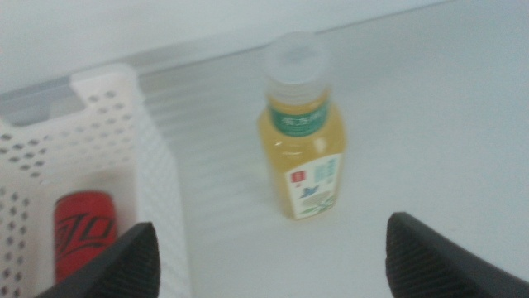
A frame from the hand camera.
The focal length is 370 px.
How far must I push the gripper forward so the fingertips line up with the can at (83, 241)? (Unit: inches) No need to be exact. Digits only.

7

